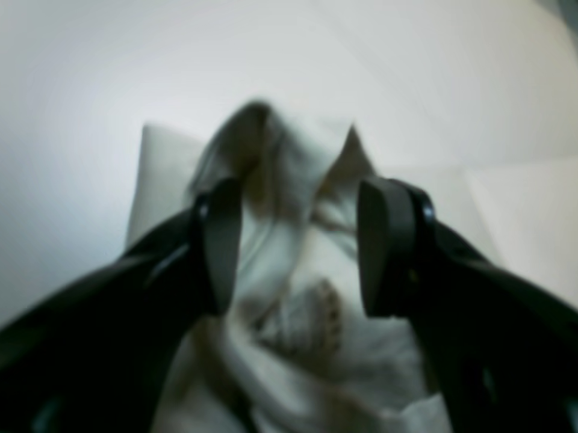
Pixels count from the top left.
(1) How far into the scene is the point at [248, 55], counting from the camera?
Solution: About 235 mm from the camera.
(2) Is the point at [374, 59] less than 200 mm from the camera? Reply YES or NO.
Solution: NO
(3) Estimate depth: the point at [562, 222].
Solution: Around 317 mm.
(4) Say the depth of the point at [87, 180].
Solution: The depth is 168 mm.
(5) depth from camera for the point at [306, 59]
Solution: It's 256 mm away.
